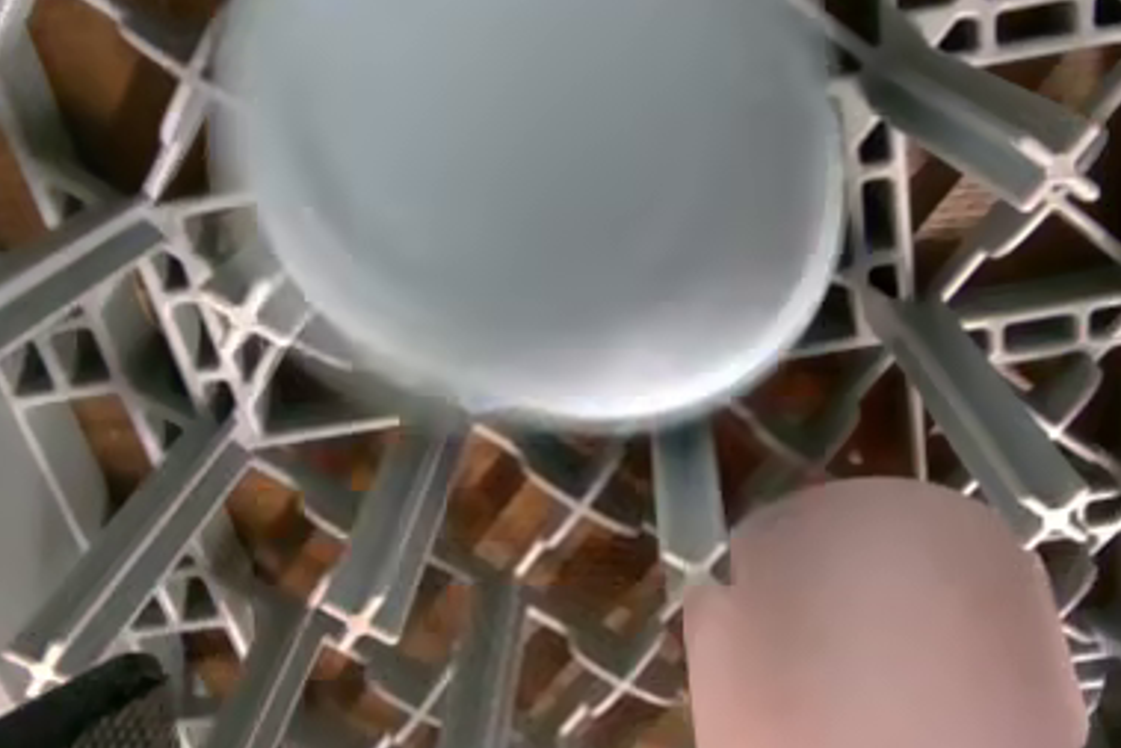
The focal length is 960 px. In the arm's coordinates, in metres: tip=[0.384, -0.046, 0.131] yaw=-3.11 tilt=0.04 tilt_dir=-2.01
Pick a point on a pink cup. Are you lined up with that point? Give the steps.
Pink cup: pixel (888, 687)
Going straight down, the gripper lands at: (621, 299)
Offset right in the picture ≈ 0.045 m
Offset up in the picture ≈ -0.044 m
Picture right, in the arm's axes = (cos(yaw), sin(yaw)) = (cos(-3.11), sin(-3.11)) = (-1.000, -0.032)
Picture up, in the arm's axes = (-sin(yaw), cos(yaw)) = (0.032, -1.000)
Move = offset right × picture right + offset up × picture up = 0.045 × (-1.000, -0.032) + (-0.044) × (0.032, -1.000) = (-0.046, 0.043) m
Target = tip + move = (0.384, -0.046) + (-0.046, 0.043) = (0.338, -0.003) m
Length of the move = √((-0.046)² + 0.043²) = 0.063 m
Lined up (within 0.02 m)? 0.063 ≥ 0.02, so no
